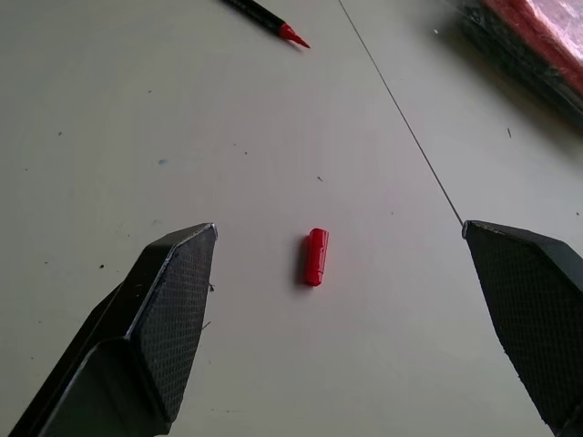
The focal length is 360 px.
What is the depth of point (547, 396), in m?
0.07
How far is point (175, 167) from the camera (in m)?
0.21
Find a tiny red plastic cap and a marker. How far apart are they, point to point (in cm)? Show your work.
Tiny red plastic cap: pixel (316, 243), depth ≈ 20.6 cm
Marker: pixel (271, 23), depth ≈ 29.4 cm
Difference in the image plane ≈ 17.7 cm
Depth difference = 29.4 − 20.6 = 8.8 cm
Distance = √(difference in the image plane² + depth difference²) = √(17.7² + 8.8²) = 19.8 cm
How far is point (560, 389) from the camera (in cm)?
6.6
